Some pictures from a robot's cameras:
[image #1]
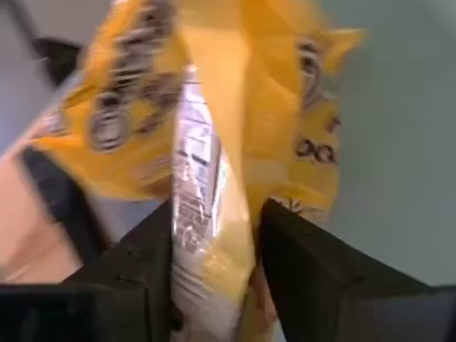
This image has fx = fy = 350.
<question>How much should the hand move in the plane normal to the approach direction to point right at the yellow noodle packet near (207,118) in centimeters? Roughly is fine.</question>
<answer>1 centimeter to the left and 3 centimeters up</answer>
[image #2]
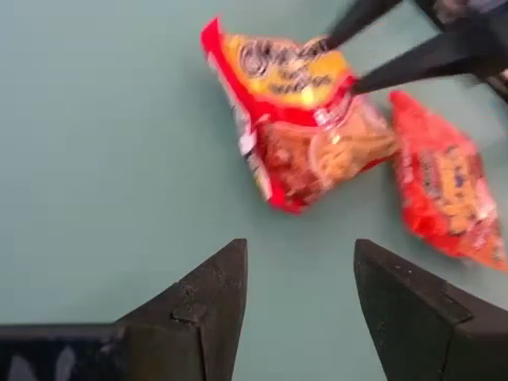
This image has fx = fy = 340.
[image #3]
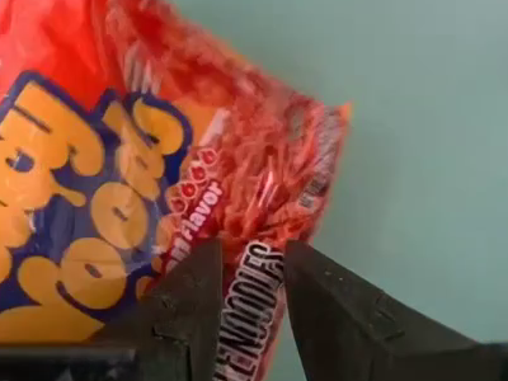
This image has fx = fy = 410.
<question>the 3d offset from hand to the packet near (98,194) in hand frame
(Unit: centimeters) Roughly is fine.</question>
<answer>4 centimeters to the left, 2 centimeters up and 1 centimeter back</answer>
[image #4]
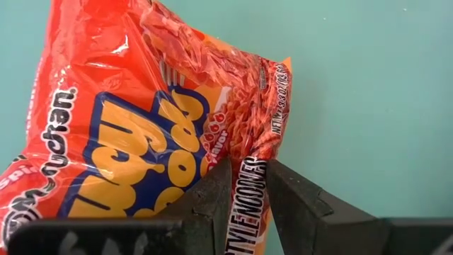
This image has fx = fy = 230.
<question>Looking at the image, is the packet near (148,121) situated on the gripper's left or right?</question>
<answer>left</answer>
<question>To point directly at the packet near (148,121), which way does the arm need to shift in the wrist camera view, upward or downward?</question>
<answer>up</answer>
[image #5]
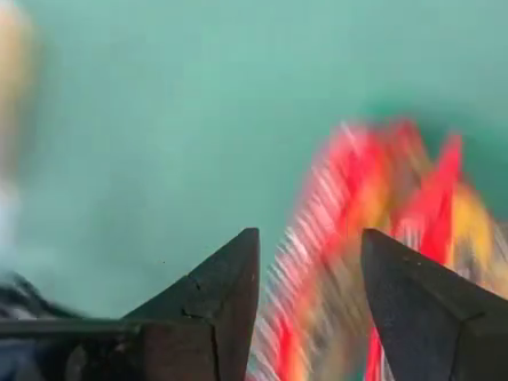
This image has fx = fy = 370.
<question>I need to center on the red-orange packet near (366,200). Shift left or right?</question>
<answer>right</answer>
